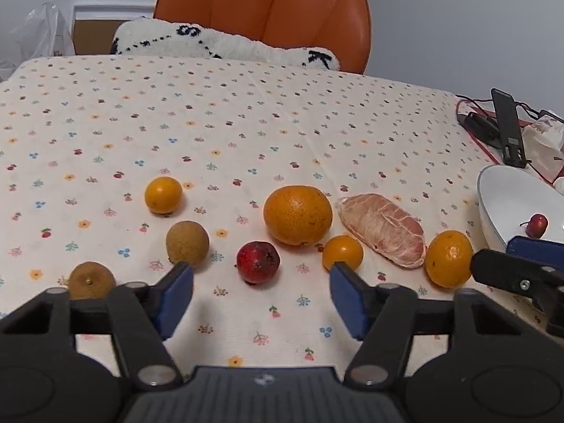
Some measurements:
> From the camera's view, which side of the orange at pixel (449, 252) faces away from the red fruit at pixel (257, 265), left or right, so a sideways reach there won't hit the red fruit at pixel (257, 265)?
right
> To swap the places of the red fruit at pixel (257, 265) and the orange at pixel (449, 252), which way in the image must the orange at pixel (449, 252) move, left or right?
left
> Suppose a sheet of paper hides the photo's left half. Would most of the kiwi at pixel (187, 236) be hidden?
yes
